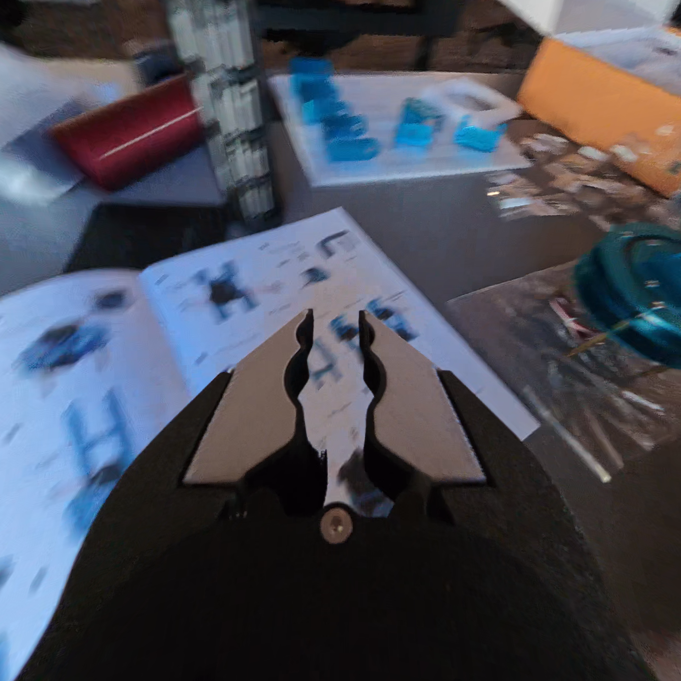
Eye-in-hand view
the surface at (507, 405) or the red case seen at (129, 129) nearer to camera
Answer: the surface at (507, 405)
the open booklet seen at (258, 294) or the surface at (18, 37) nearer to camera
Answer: the open booklet seen at (258, 294)
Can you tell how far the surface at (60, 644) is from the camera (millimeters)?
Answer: 42 mm
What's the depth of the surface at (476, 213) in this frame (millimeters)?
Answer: 342 mm
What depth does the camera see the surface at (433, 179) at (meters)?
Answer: 0.368 m
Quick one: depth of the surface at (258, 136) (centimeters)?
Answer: 22.3 cm
